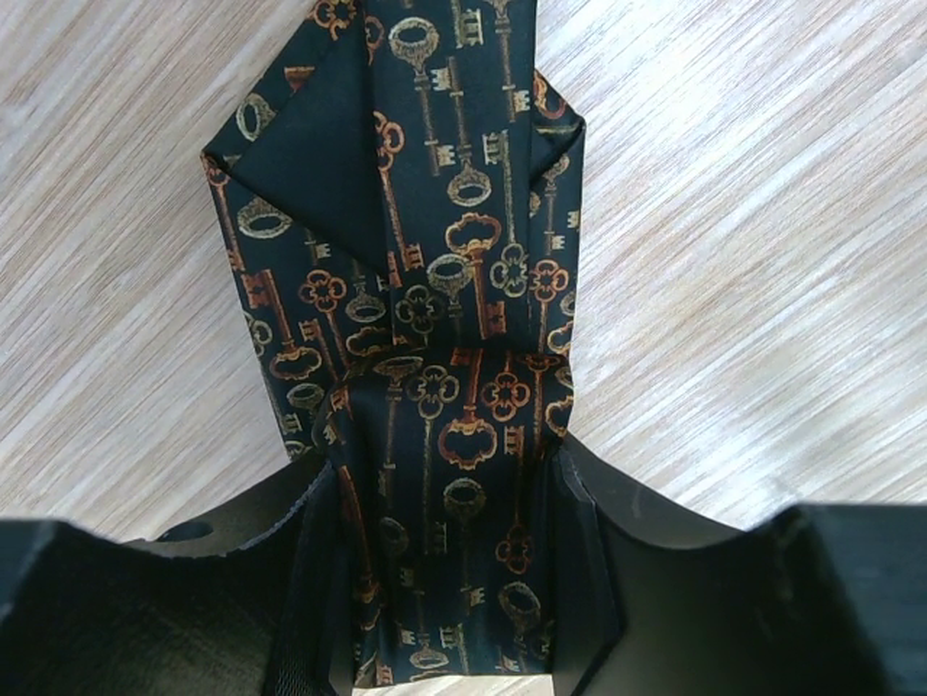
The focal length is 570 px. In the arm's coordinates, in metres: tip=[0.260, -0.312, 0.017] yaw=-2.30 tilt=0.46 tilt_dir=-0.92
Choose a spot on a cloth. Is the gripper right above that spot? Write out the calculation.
Cloth: pixel (394, 174)
Going straight down, the gripper lands at: (452, 420)
Offset right in the picture ~ -0.011 m
Offset up in the picture ~ 0.064 m
Picture right, in the arm's axes = (cos(yaw), sin(yaw)) = (cos(-2.30), sin(-2.30)) = (-0.666, -0.746)
Picture up, in the arm's axes = (-sin(yaw), cos(yaw)) = (0.746, -0.666)
Move = offset right * picture right + offset up * picture up = -0.011 * (-0.666, -0.746) + 0.064 * (0.746, -0.666) = (0.055, -0.034) m
Target = tip + move = (0.260, -0.312) + (0.055, -0.034) = (0.315, -0.346) m
Distance to move = sqrt(0.055**2 + (-0.034)**2) = 0.065 m
Lined up (within 0.02 m)? 0.065 >= 0.02, so no
